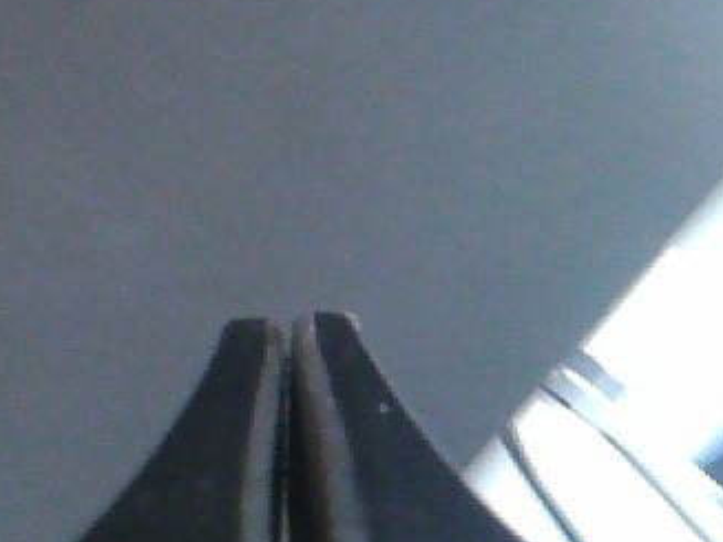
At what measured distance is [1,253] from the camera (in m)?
0.306

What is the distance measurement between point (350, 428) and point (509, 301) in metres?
0.297

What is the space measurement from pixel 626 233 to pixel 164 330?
16.5 cm

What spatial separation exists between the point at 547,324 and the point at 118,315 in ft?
0.504

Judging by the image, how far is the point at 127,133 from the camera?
0.306 meters

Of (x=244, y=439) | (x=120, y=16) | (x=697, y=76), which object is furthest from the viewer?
(x=697, y=76)

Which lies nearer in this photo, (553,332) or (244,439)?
(244,439)

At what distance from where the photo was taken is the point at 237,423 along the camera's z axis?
9.4 centimetres

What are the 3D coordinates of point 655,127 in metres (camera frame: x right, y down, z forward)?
(0.100, -0.049, 0.377)

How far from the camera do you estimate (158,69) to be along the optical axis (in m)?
0.302

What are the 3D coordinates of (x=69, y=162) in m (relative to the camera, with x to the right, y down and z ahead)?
(-0.083, -0.030, 0.302)

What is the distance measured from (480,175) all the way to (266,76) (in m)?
0.084

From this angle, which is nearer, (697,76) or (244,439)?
(244,439)

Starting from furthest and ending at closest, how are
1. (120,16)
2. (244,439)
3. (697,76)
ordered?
1. (697,76)
2. (120,16)
3. (244,439)

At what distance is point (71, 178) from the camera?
0.998 feet

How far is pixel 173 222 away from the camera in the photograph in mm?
324

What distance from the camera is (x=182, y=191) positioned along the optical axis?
0.320 meters

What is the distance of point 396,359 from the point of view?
370 millimetres

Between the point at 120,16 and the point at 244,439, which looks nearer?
the point at 244,439

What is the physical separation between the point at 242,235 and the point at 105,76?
0.067 metres

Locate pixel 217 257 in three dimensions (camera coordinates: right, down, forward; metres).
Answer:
(-0.044, -0.004, 0.335)

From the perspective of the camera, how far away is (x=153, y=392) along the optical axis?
346mm

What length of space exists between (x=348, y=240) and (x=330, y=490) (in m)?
0.265
